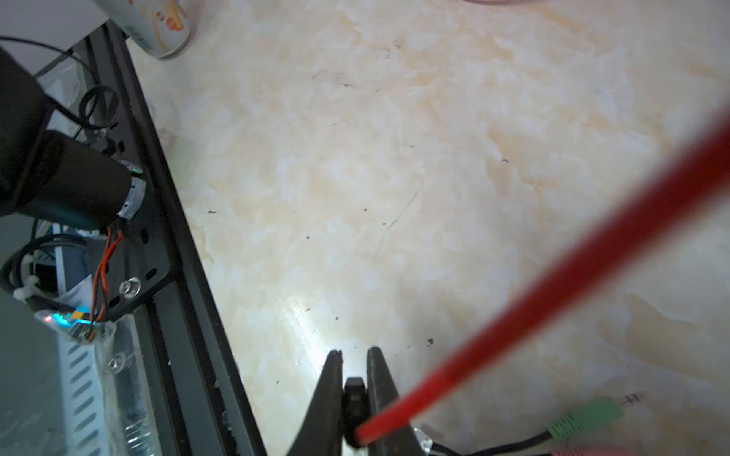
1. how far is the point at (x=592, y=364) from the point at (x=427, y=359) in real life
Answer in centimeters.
They're about 8 cm apart.
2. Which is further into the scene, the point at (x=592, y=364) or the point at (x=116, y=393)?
The point at (x=116, y=393) is deeper.
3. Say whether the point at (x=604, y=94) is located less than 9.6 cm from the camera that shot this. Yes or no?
No.
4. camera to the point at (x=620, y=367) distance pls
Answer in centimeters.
I'd say 13 cm.
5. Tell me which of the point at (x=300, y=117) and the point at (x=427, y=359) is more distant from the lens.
The point at (x=300, y=117), it's more distant.
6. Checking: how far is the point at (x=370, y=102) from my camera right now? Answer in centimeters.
The camera is 22 cm from the point at (x=370, y=102).
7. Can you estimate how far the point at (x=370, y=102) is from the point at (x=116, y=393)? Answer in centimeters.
About 28 cm.
